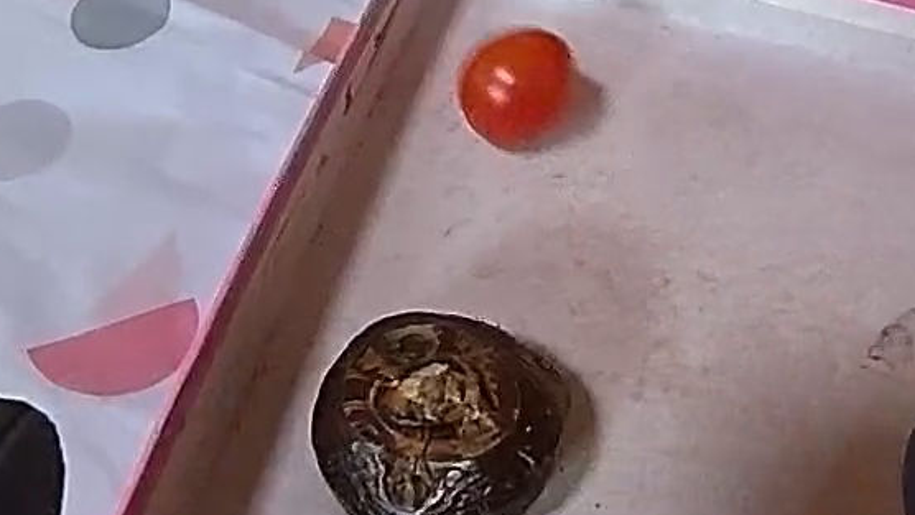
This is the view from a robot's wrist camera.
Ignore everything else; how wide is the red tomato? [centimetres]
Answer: Something like 3.1 centimeters.
